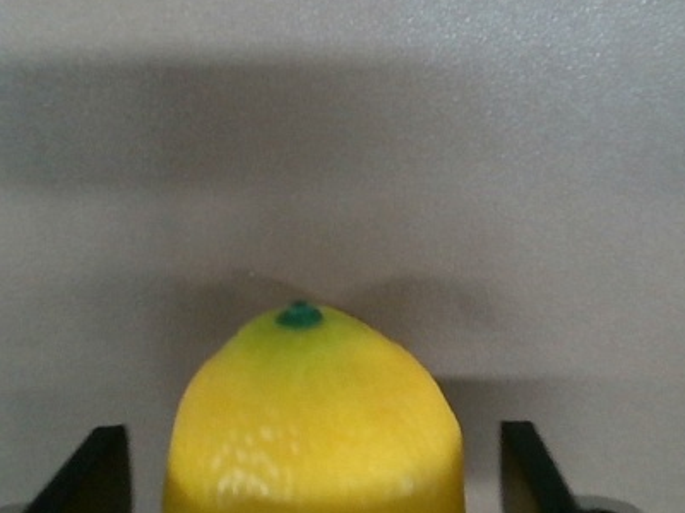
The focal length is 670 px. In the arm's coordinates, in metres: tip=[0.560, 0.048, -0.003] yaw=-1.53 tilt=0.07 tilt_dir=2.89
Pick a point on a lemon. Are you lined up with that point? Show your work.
Lemon: at (314, 469)
Where the gripper would land: (315, 438)
Offset right in the image: about 0.004 m
Offset up in the image: about 0.022 m, ignoring height (the point only appears below the landing spot because of the viewpoint)
Image right, in the arm's axes = (cos(yaw), sin(yaw)) = (cos(-1.53), sin(-1.53)) = (0.041, -0.999)
Image up, in the arm's axes = (-sin(yaw), cos(yaw)) = (0.999, 0.041)
Move = offset right * image right + offset up * image up = 0.004 * (0.041, -0.999) + 0.022 * (0.999, 0.041) = (0.022, -0.003) m
Goal = tip + move = (0.560, 0.048) + (0.022, -0.003) = (0.582, 0.045) m
Distance to move = sqrt(0.022^2 + (-0.003)^2) = 0.022 m
Lined up (within 0.02 m)? 0.022 >= 0.02, so no
